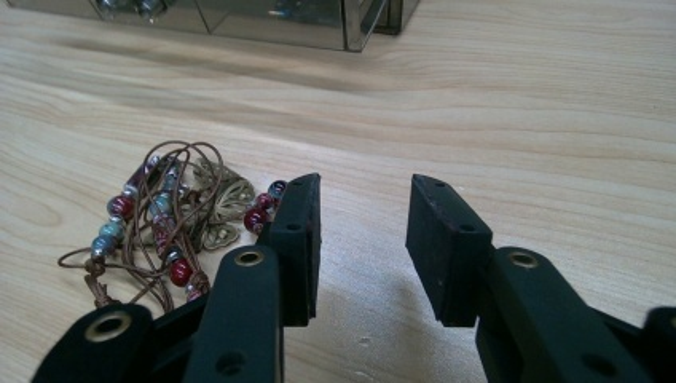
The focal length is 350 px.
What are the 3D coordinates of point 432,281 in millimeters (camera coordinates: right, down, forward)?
(22, 21, 81)

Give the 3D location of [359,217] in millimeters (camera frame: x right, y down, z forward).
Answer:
(9, 10, 137)

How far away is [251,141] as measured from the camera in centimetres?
16.8

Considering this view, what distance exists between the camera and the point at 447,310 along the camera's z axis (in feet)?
0.25

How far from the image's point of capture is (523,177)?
0.469 feet

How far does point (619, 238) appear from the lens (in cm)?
12.4

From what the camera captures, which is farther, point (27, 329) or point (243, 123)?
point (243, 123)

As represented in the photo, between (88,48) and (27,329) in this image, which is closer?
(27,329)

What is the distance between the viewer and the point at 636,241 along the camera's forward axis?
122mm

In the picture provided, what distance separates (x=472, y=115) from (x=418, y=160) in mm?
41

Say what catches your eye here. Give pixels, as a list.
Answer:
- brown string (163, 229)

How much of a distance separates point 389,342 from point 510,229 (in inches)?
2.46

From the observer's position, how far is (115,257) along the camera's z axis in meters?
0.13

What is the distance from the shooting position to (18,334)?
116mm

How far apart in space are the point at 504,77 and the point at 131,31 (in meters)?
0.25

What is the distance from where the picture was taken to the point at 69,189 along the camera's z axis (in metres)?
0.16

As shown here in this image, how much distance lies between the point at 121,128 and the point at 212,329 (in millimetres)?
169

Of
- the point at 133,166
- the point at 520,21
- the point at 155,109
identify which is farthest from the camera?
the point at 520,21
